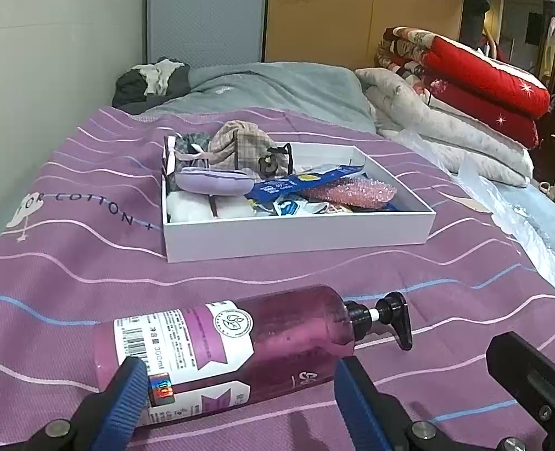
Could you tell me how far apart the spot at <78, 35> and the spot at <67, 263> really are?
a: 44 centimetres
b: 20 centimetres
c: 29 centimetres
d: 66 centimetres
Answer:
d
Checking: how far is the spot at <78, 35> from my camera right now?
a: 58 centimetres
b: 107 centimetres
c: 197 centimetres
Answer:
a
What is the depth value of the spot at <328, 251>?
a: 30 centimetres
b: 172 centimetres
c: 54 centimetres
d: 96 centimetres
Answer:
a
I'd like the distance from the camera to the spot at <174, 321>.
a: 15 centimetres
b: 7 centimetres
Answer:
a
